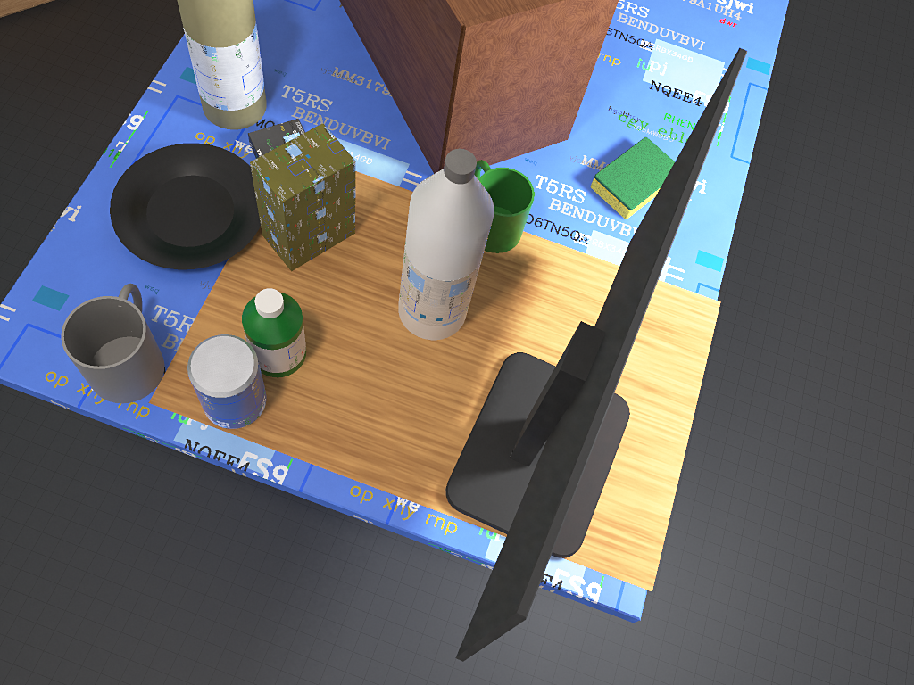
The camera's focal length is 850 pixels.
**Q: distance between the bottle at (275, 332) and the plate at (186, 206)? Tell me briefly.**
Best guess: 11.2 inches.

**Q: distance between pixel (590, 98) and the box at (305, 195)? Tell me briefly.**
Best guess: 20.3 inches.

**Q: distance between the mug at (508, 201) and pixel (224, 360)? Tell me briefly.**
Best guess: 17.6 inches.

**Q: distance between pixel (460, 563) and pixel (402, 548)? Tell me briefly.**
Best guess: 4.7 inches.

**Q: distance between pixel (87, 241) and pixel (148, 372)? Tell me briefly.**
Best guess: 9.0 inches.

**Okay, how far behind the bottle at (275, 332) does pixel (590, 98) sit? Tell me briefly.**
By about 13.1 inches.

